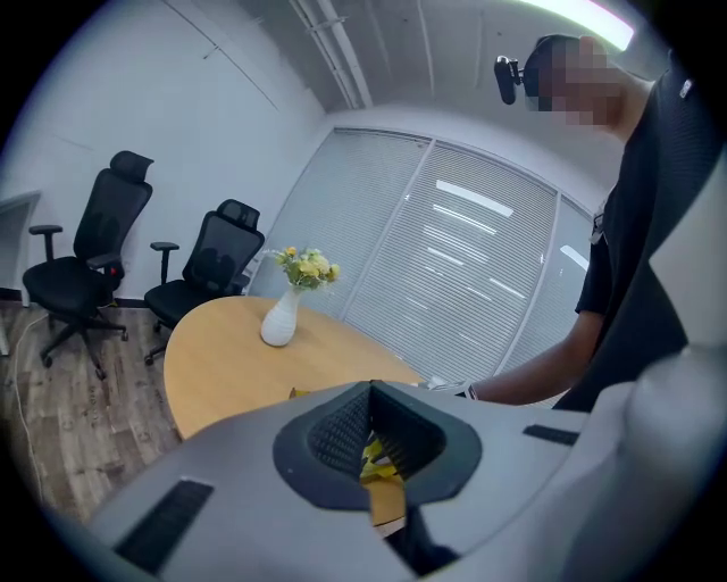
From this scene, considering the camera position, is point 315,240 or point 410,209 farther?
point 315,240

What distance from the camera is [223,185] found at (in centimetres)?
103.6

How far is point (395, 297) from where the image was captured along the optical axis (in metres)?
1.122

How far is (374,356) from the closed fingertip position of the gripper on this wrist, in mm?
748

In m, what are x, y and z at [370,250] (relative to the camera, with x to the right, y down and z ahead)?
(0.041, -0.304, 1.194)

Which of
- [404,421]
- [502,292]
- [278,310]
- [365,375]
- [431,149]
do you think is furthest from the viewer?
[431,149]

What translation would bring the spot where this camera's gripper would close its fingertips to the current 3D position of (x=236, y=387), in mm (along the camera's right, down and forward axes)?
(-273, 141, 169)

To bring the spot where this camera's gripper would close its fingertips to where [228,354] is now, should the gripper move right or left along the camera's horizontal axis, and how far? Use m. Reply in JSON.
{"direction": "left", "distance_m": 0.346}

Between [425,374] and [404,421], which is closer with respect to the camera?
[404,421]

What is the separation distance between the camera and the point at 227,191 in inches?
42.80

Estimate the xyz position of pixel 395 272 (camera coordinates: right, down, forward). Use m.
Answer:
(0.206, -0.142, 1.134)

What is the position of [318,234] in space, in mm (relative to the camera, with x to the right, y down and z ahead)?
(-382, -483, 1340)

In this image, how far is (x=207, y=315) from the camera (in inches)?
16.41

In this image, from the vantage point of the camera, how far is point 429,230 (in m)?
1.082

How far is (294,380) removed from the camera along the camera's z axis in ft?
1.323

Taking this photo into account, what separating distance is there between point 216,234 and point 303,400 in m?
1.492

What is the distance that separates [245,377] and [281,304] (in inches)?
9.15

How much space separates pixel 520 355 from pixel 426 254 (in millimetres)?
916

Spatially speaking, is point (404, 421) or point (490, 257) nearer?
point (404, 421)

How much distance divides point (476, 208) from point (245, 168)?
1.863 metres

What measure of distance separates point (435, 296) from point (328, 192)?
3.980ft

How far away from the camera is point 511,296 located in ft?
2.936

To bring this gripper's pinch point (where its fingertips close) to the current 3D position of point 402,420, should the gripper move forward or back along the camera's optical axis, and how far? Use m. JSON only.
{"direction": "back", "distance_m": 0.040}

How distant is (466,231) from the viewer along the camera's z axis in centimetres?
100.9

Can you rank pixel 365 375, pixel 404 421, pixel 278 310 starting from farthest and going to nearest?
pixel 365 375
pixel 278 310
pixel 404 421

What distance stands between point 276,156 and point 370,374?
1.896 metres

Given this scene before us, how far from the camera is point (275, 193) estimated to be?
1.402 meters
